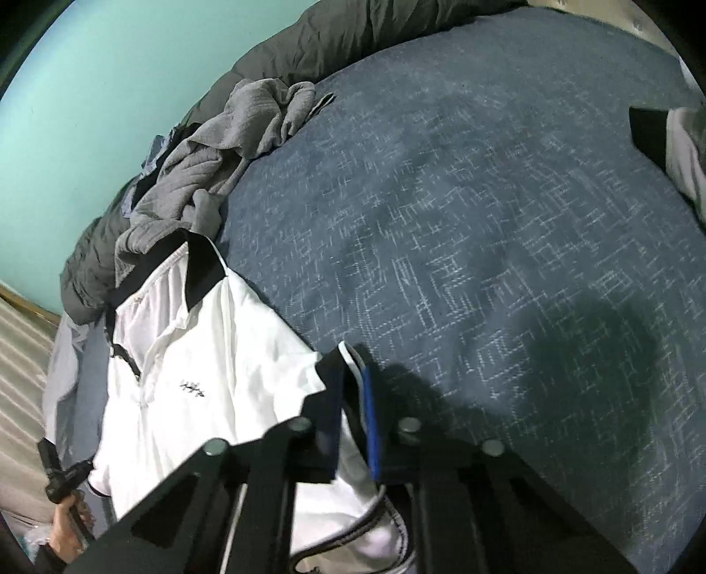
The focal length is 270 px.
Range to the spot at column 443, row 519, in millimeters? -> 43 millimeters.
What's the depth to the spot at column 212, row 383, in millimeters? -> 184 millimeters.
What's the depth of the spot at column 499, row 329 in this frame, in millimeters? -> 115 millimeters.
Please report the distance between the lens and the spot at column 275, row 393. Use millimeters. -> 153 millimeters.
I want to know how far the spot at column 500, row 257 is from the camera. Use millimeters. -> 129 millimeters.
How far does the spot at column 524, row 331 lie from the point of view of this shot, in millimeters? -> 108 millimeters.
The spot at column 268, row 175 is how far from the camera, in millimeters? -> 335 millimeters.
